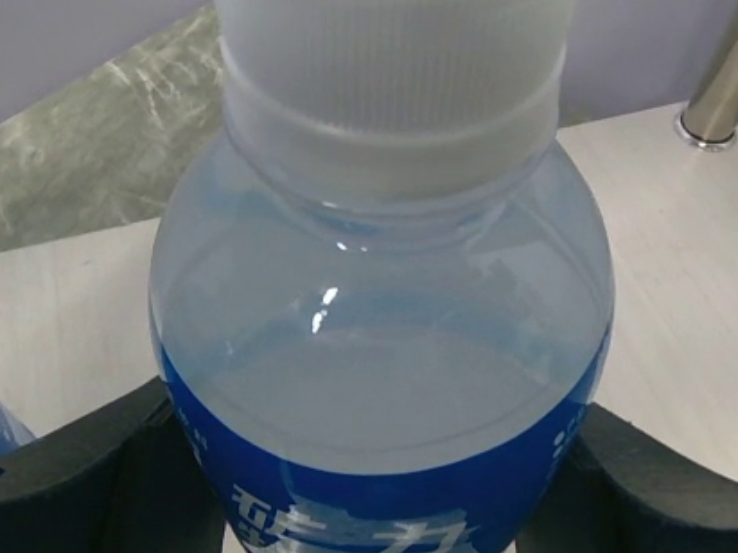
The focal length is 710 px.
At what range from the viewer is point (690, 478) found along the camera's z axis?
0.08 metres

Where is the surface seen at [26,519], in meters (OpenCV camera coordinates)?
(-0.030, 0.021, 0.062)

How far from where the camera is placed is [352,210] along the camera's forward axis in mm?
61

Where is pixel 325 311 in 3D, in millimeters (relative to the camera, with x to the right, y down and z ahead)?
(-4, 3, 68)

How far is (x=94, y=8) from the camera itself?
43.0 centimetres

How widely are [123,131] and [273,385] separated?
382mm

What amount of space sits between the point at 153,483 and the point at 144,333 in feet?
0.60

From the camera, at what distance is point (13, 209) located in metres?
0.38

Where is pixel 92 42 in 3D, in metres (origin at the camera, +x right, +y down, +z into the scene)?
(-0.170, -0.144, 0.439)

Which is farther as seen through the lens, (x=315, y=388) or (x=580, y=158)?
(x=580, y=158)

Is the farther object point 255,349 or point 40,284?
point 40,284

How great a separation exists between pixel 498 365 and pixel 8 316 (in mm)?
247

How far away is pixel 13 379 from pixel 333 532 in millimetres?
211

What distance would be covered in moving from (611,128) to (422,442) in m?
0.30

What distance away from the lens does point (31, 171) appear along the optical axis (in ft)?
1.30

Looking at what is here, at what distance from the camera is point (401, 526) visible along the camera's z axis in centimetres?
7.9

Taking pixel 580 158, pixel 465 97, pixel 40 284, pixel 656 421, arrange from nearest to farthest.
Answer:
pixel 465 97 < pixel 656 421 < pixel 40 284 < pixel 580 158

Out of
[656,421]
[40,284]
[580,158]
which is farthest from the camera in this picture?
[580,158]

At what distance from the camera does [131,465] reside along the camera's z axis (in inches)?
3.34

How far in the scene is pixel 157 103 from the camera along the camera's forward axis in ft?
1.42

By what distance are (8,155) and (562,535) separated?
401 mm

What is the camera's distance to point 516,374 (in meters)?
0.07
